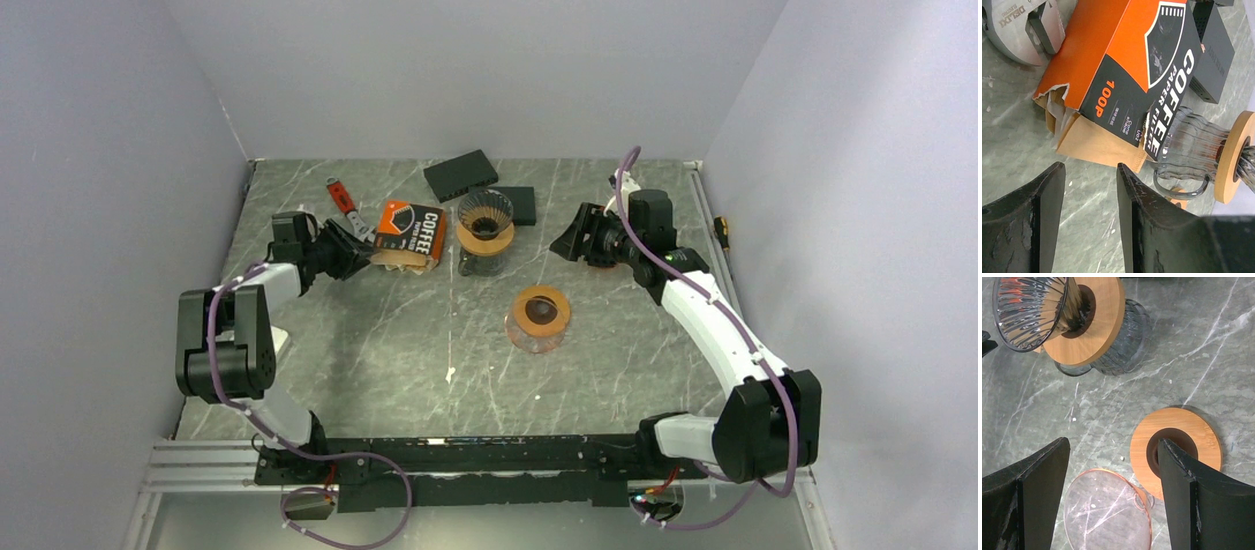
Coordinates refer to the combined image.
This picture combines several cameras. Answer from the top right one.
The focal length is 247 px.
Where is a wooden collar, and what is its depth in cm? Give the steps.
Pixel: (1236, 156)
Opposite edges: (1219, 201), (1250, 111)
Span in pixels = √((1250 - 1219)² + (201 - 111)²) = 95 px
Physical span ≈ 11.1 cm
Distance from the camera = focal length · physical span / span in pixels = 247 · 11.1 / 95 = 28.9 cm
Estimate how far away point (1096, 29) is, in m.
0.16
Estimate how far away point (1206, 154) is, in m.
0.30
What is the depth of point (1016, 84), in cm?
17.1
